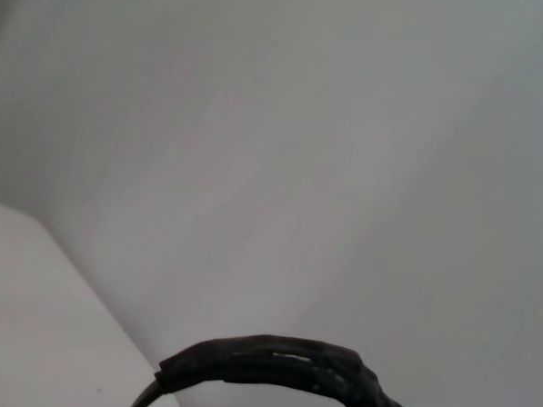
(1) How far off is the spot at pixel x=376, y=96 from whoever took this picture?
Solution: 545 mm
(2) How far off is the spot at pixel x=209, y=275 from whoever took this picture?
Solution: 611 mm
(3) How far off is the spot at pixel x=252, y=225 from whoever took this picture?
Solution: 595 mm
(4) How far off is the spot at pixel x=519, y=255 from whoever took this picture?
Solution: 429 mm
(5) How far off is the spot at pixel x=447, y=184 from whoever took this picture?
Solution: 479 mm
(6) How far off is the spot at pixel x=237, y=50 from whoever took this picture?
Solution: 686 mm
